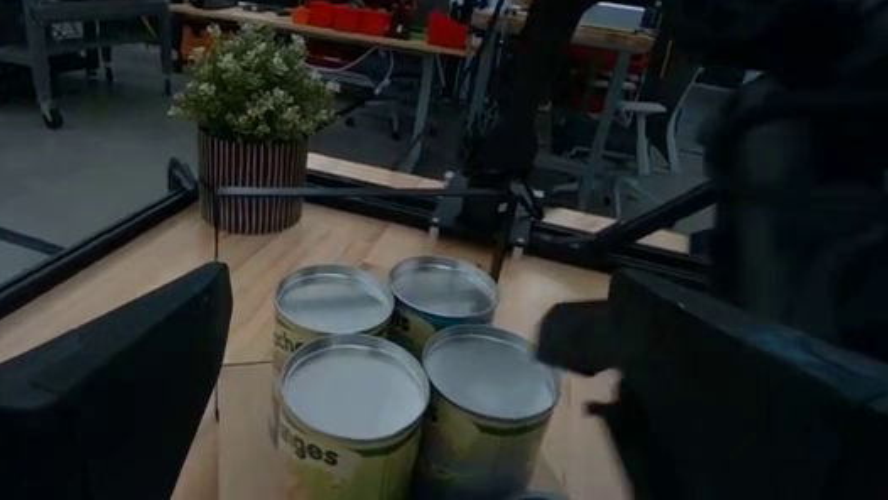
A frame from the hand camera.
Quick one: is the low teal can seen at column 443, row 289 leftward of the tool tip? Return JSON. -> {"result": false}
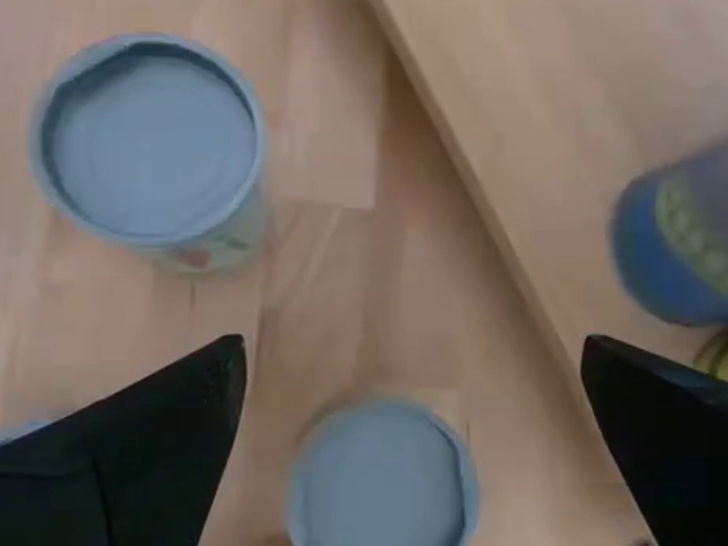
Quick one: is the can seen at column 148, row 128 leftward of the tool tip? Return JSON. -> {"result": true}
